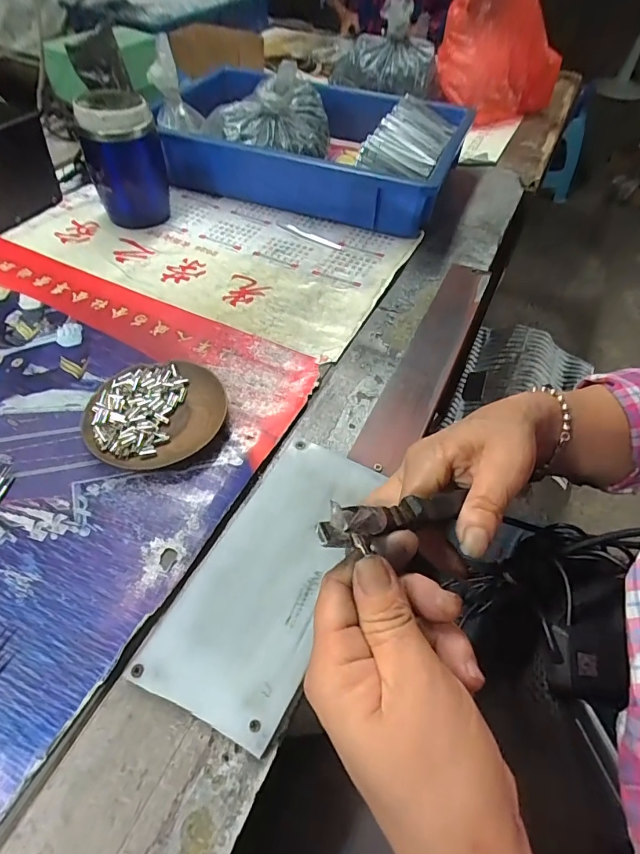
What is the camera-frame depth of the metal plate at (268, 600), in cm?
31.5
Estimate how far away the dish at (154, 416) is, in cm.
39.0
